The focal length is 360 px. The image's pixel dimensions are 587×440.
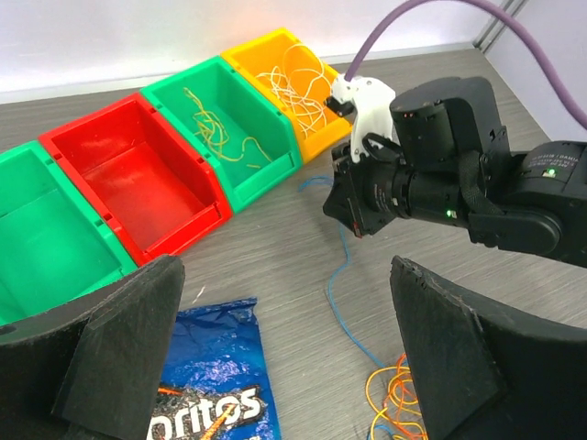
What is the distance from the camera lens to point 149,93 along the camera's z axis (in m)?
0.424

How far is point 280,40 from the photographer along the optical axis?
0.525 m

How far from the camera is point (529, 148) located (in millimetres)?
639

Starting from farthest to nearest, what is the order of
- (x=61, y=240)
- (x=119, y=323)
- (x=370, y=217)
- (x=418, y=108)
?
(x=61, y=240)
(x=370, y=217)
(x=418, y=108)
(x=119, y=323)

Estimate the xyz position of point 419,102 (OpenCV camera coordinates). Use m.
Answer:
(0.090, -0.086, 0.258)

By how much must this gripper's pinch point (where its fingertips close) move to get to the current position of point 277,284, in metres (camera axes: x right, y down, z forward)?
(-0.017, 0.057, 0.284)

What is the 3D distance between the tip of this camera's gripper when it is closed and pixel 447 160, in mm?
183

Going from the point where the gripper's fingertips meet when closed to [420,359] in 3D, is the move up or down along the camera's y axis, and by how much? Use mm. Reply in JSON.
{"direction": "down", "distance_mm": 26}

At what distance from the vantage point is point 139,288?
0.106m

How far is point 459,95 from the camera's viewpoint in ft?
0.780

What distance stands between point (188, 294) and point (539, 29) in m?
0.782

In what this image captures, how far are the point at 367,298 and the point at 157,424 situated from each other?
0.264 metres

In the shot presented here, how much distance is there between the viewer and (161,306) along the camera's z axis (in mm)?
124

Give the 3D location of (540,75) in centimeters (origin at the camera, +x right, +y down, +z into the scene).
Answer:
(47.4, -28.2, 68.5)

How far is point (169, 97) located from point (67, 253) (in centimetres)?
21.9

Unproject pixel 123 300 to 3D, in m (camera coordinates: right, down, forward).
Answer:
(-0.046, 0.021, 0.096)

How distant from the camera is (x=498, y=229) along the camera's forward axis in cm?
25.3

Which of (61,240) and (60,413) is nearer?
(60,413)

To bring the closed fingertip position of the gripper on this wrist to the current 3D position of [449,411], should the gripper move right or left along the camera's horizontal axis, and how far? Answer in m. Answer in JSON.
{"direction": "right", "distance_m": 0.045}

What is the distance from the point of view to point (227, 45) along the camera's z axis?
568mm

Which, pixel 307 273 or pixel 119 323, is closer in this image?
pixel 119 323

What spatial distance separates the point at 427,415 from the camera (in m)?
0.110

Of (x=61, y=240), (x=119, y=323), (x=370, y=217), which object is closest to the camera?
(x=119, y=323)

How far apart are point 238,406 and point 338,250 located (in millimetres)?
219

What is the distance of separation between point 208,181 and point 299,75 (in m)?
0.246

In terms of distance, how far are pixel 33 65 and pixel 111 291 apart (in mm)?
541
